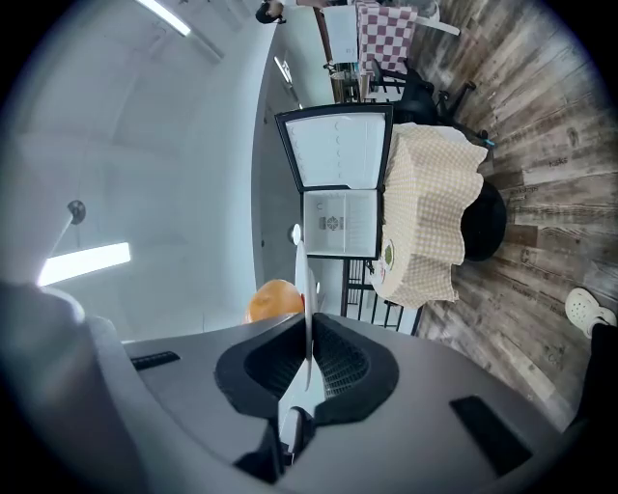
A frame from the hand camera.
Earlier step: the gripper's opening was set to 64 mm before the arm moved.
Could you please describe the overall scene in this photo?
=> The photo is a wide, sideways view of an indoor room, with a dark gripper in the foreground. A table with a checked cloth stands on a wood-look floor, and an open container with a pale interior can be seen near it. Bright strip lights shine from the pale ceiling.
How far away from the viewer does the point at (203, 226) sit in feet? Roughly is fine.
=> 7 feet
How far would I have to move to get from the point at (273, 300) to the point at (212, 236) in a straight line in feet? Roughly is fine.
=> 8 feet
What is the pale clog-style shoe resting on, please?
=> The wood-look floor.
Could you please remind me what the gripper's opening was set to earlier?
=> The gripper's opening was set to 64 mm.
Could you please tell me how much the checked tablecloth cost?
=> I'm sorry, but the photo can't show what the tablecloth cost.
